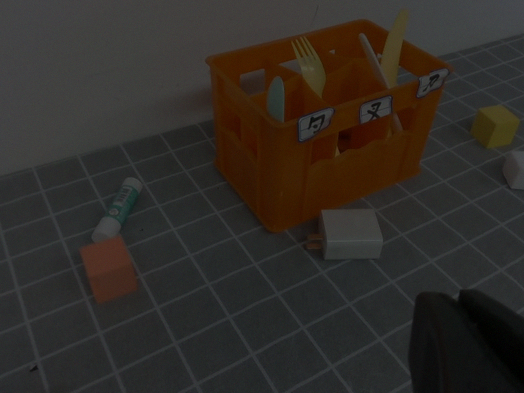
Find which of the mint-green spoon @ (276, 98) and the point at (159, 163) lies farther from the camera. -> The point at (159, 163).
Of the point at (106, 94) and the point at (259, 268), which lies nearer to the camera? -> The point at (259, 268).
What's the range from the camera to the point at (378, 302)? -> ~44.0 cm.
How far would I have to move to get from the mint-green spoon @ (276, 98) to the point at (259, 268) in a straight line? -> ~15.8 cm.
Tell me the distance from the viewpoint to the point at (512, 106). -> ~68.7 cm.
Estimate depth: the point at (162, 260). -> ~47.3 cm.
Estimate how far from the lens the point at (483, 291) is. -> ~44.8 cm.
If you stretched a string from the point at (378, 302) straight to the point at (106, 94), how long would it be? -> ~37.4 cm.
